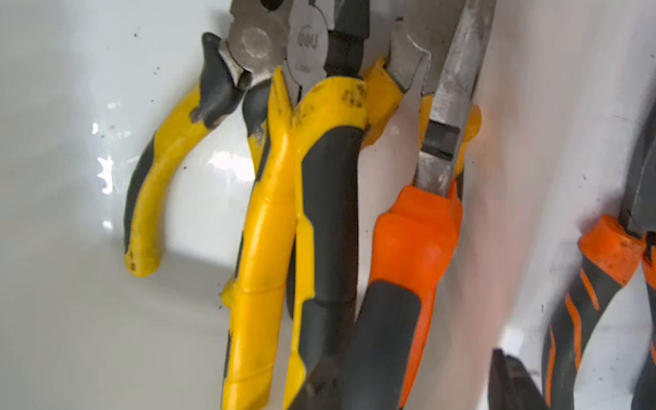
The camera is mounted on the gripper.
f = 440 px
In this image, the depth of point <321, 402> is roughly 8.7 centimeters.
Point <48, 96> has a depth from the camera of 16.0 centimeters.
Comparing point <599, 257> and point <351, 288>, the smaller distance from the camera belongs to point <351, 288>.
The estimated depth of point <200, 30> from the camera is 15.3 centimeters.
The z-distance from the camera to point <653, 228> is 13.9 centimeters.
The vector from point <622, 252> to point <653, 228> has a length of 1.3 centimeters.
